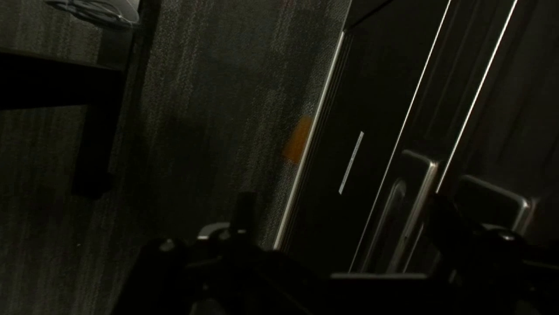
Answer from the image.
In the real scene, pixel [279, 246] and pixel [45, 210] are separated by 67.9 centimetres, point to point.
Seen from the camera, pixel [146, 92] lies at a depth of 87.1 centimetres.
Pixel [279, 246] lies at roughly 79.6 centimetres from the camera.
Pixel [250, 169] lies at roughly 95.1 centimetres from the camera.
